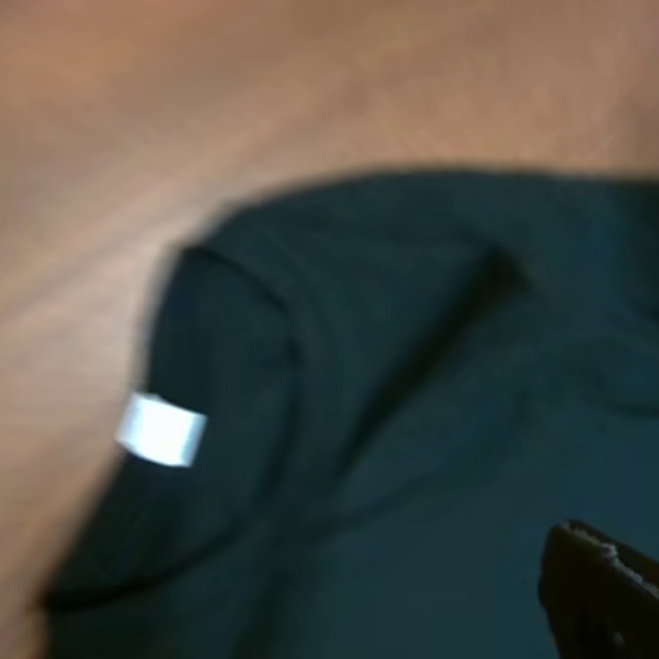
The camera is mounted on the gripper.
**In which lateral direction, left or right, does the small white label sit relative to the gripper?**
left

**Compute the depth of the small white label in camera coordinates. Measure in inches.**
11.7 inches

